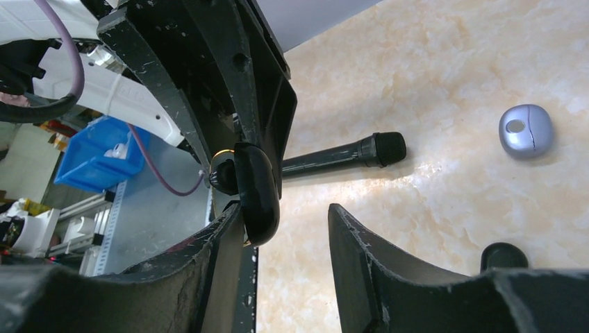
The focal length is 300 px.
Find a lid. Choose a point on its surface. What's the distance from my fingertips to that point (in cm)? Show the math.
Where the fingertips would meet: at (286, 210), depth ≈ 14.9 cm
Lid: at (258, 193), depth ≈ 14.8 cm
Forward = object depth − fingertip depth = 14.8 − 14.9 = -0.1 cm
Right of the fingertips ≈ -1.4 cm
Down from the fingertips ≈ -0.8 cm
Total distance = √(forward² + right² + down²) = √((-0.1)² + (-1.4)² + (-0.8)²) = 1.6 cm
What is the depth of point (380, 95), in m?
0.48
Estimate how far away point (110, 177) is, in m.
0.80
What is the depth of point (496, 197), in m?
0.34
